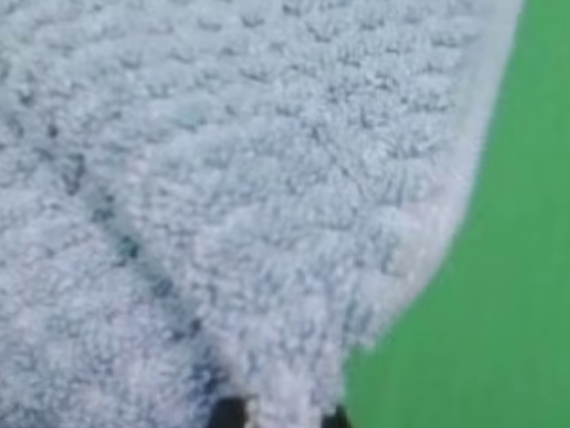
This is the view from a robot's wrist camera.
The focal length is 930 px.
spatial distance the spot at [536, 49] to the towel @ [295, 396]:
10cm
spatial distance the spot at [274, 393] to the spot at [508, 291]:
9cm
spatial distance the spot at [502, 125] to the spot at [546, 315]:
4cm
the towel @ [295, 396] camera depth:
11cm
